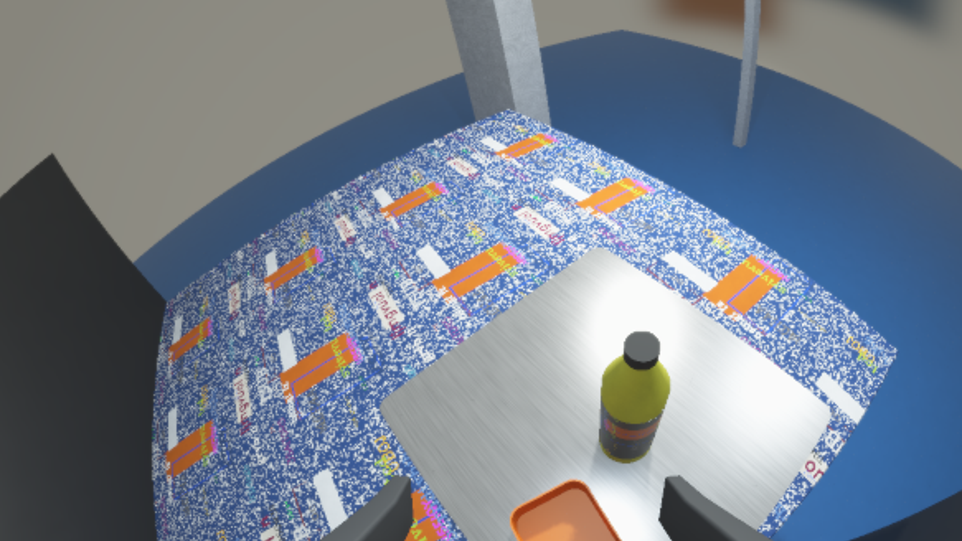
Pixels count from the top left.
Input: How far is the tray @ (568, 538) laterally from where the fingertips are? I need it in cm.
Output: Right 5.0 centimetres.
Input: How far is the bottle @ (632, 398) laterally from where the fingertips are? I need it in cm.
Output: Right 9.1 centimetres.
Input: How far is the surface at (741, 457) laterally from where the fingertips are? I need it in cm.
Output: Right 26.0 centimetres.
Input: How far is the surface at (565, 452) laterally from where the fingertips are? I need it in cm.
Output: Right 5.2 centimetres.
Input: From the fingertips, how far forward (along the gripper axis) is the tray @ (568, 538)? I need it in cm.
Output: Roughly 25.2 centimetres.
Input: How much farther forward along the gripper's axis is the bottle @ (632, 398) than the fingertips? I need it in cm.
Output: Roughly 19.8 centimetres.
Input: how far forward along the gripper's axis is the surface at (565, 452) relative to the finger tips
I need it in cm.
Output: Roughly 32.4 centimetres.
